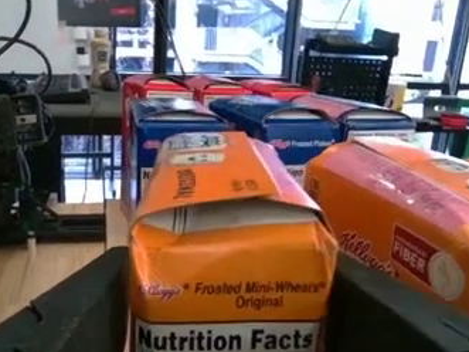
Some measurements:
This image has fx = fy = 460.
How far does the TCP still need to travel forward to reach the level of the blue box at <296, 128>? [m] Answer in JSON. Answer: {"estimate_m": 0.118}
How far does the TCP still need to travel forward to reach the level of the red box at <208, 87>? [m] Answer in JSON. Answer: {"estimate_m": 0.258}
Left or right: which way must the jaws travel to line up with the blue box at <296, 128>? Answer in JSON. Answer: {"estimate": "right"}
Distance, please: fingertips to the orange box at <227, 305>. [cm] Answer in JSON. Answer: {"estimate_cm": 2.5}
